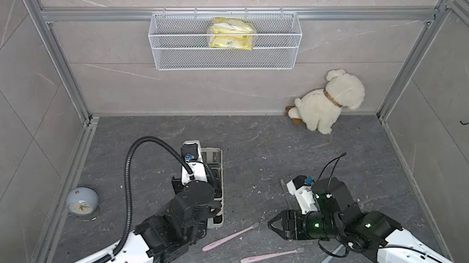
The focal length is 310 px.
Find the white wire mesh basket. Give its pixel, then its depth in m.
(207, 41), 0.896 m
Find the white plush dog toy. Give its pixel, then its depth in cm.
(316, 109), 111.9 cm
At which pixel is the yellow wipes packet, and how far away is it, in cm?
(226, 33), 89.0 cm
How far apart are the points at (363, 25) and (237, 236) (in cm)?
76.4
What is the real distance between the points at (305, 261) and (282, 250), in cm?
6.6
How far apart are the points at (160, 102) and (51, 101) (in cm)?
37.7
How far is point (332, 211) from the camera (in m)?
0.62
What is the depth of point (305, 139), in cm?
116.0
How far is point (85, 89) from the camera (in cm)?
118.4
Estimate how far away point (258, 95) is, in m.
1.20
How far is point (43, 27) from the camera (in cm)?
94.8
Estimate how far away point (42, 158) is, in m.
1.00
